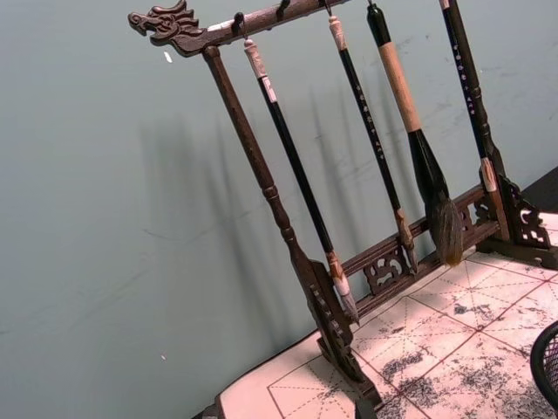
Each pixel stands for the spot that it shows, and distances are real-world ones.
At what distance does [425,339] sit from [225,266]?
0.930 feet

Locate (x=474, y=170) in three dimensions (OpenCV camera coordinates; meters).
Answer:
(0.362, -0.063, 0.635)

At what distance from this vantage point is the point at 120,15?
1.397ft

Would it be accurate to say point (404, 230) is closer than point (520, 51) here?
Yes

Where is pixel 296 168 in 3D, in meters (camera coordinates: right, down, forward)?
(0.018, -0.040, 0.380)

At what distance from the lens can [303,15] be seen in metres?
0.364

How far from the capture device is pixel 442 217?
410 mm

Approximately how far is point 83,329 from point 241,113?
0.351m

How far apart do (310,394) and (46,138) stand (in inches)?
17.82

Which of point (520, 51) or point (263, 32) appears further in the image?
point (520, 51)

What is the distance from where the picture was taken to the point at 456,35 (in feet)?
1.333

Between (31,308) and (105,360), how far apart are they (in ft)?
0.375

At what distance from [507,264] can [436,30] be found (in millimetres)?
391

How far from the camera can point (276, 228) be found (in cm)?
51.7

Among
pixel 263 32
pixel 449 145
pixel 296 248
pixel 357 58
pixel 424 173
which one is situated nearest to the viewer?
pixel 296 248

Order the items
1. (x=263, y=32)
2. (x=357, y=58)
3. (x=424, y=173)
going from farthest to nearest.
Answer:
(x=357, y=58) → (x=263, y=32) → (x=424, y=173)

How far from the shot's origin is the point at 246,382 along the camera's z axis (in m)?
0.494

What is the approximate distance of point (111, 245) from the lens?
1.463 feet

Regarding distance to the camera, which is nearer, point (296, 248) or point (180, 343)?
point (296, 248)

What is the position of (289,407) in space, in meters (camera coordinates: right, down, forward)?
(0.012, 0.252, 0.424)

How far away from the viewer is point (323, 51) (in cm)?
50.5

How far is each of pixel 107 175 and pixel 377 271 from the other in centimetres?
36.2

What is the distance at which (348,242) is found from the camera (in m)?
0.556
